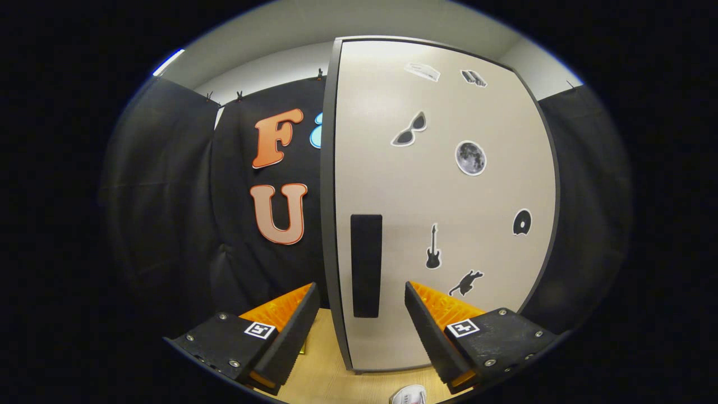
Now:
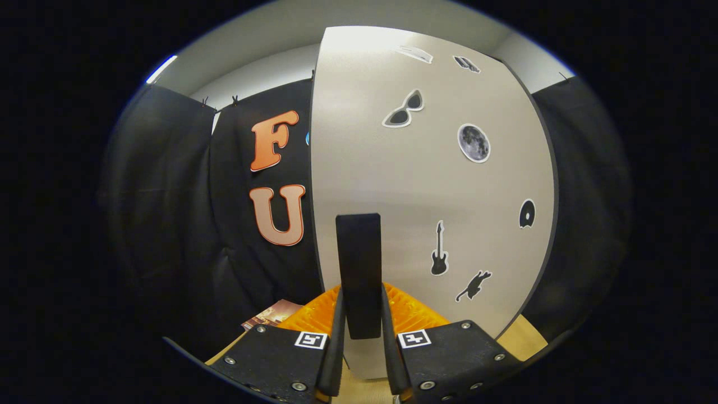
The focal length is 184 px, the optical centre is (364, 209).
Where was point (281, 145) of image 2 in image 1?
[285, 143]
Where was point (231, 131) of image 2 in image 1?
[235, 126]
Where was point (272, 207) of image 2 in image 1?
[272, 205]
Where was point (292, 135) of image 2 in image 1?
[296, 133]
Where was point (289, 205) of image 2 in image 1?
[290, 204]
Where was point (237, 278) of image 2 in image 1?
[234, 275]
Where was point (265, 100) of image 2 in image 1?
[270, 97]
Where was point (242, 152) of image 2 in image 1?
[245, 148]
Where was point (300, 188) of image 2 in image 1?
[303, 187]
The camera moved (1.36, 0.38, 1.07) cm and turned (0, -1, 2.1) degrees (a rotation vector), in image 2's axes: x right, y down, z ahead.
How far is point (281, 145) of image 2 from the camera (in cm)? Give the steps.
Match in image 1: (285, 143)
Lens distortion: too large to triangulate
Depth by eye ≈ 68.1 cm
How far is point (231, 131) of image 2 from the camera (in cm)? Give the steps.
Match in image 1: (235, 126)
Lens distortion: too large to triangulate
Depth by eye ≈ 69.7 cm
